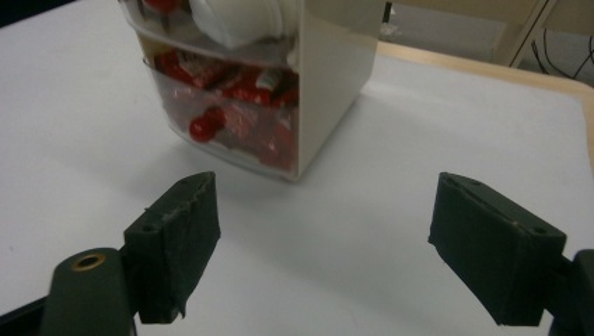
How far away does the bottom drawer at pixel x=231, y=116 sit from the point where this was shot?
0.196 m

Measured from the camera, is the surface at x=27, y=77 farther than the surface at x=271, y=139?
yes

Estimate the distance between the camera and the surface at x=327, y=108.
0.214 m

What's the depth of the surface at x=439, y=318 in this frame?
0.175 m

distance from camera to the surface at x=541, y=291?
0.065 m

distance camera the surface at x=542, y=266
0.063 m

